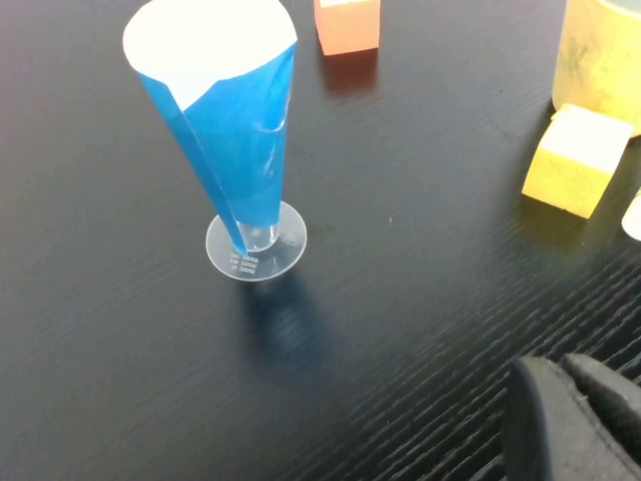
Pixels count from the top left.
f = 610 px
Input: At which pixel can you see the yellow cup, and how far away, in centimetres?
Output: 601,60, 29.8 cm
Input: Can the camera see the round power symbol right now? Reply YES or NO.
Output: NO
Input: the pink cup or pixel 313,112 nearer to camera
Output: not visible
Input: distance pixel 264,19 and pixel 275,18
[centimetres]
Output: 0.5 cm
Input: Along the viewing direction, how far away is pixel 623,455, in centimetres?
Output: 7.9 cm
